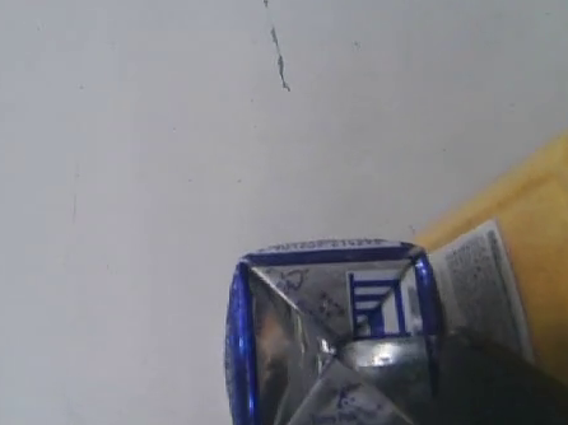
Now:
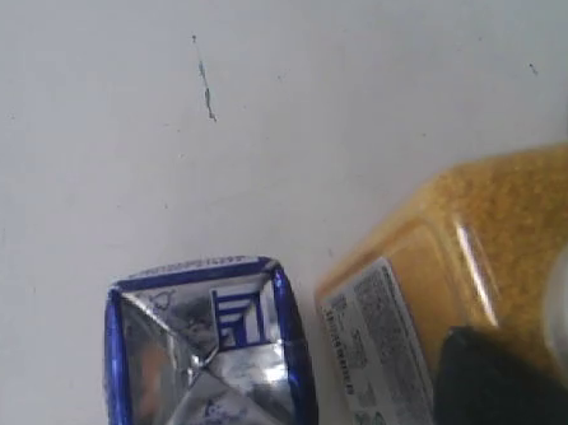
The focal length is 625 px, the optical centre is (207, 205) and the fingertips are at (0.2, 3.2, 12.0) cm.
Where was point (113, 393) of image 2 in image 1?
[239, 373]
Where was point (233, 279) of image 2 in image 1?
[372, 263]
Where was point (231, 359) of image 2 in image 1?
[366, 349]
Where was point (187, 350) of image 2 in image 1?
[318, 335]
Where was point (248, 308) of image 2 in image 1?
[387, 296]
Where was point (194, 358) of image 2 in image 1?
[323, 344]
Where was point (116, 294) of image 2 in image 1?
[245, 268]
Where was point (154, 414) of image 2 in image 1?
[280, 400]
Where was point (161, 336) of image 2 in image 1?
[288, 317]
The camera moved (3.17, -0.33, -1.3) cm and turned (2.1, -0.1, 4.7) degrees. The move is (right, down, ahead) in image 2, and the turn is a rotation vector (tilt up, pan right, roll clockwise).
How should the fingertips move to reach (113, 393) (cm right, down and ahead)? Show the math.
In image 1: (239, 373)
Lens distortion: small
With the camera's turn undone = (239, 373) rotated by (-2.1, 0.1, -4.7) degrees = (255, 395)
Disparity in x = 255 - 113 = 142 px
Pixels from centre = 255 - 207 = 48 px
Depth = (focal length × move right - pixels from centre × move ahead) / disparity = (625 × 3.17 - 48 × (-1.3)) / 142 = (1981.25 - (-62.4)) / 142 = 2043.65 / 142 = 14.4 cm
Right of the camera = (x - centre x) × depth / focal length = (113 - 207) × 14.4 / 625 = -2.2 cm
Down from the camera = (y - centre y) × depth / focal length = (393 - 205) × 14.4 / 625 = 4.3 cm
From the fingertips = (right, down, depth) - fingertips = (-2.2, 4.3, 14.4) - (0.2, 3.2, 12.0) = (-2.4, 1.1, 2.4) cm
Between the fingers? no
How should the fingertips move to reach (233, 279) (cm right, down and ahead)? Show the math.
In image 1: (372, 263)
Lens distortion: small
With the camera's turn undone = (372, 263) rotated by (-2.1, 0.1, -4.7) degrees = (379, 272)
Disparity in x = 379 - 233 = 146 px
Pixels from centre = 379 - 207 = 172 px
Depth = (focal length × move right - pixels from centre × move ahead) / disparity = (625 × 3.17 - 172 × (-1.3)) / 146 = (1981.25 - (-223.6)) / 146 = 2204.85 / 146 = 15.1 cm
Right of the camera = (x - centre x) × depth / focal length = (233 - 207) × 15.1 / 625 = 0.6 cm
Down from the camera = (y - centre y) × depth / focal length = (279 - 205) × 15.1 / 625 = 1.8 cm
From the fingertips = (right, down, depth) - fingertips = (0.6, 1.8, 15.1) - (0.2, 3.2, 12.0) = (0.4, -1.4, 3.1) cm
Between the fingers? no
